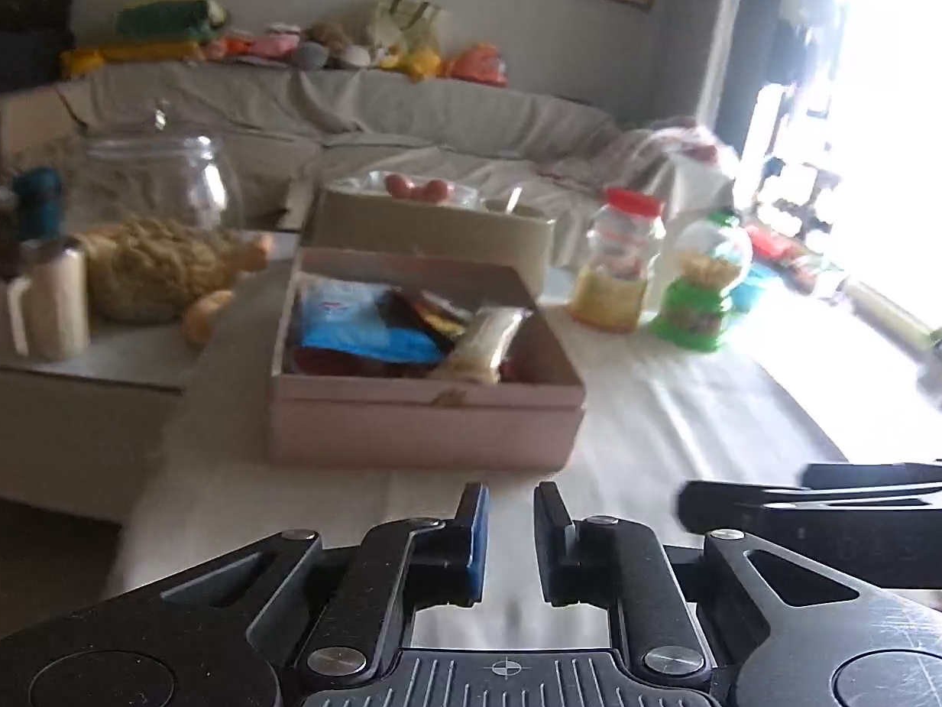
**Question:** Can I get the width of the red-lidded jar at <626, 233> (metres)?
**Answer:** 0.070 metres

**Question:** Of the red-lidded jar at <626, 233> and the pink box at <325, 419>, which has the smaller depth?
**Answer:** The pink box

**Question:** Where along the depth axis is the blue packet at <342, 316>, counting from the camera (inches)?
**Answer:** 14.8 inches

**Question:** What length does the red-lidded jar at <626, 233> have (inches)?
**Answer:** 6.0 inches

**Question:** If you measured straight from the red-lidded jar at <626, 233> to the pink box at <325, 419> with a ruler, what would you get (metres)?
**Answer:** 0.383 metres

